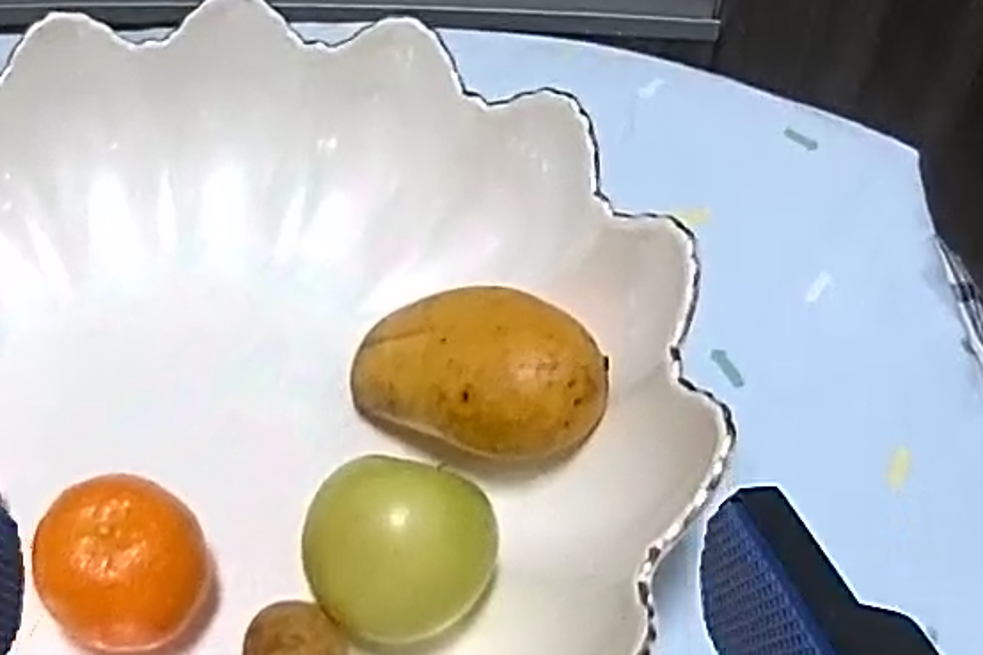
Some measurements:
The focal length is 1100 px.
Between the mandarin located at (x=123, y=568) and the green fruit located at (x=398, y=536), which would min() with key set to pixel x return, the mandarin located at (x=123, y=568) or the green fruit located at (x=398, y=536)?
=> the mandarin
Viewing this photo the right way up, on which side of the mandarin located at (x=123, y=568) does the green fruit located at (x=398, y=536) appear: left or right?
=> right
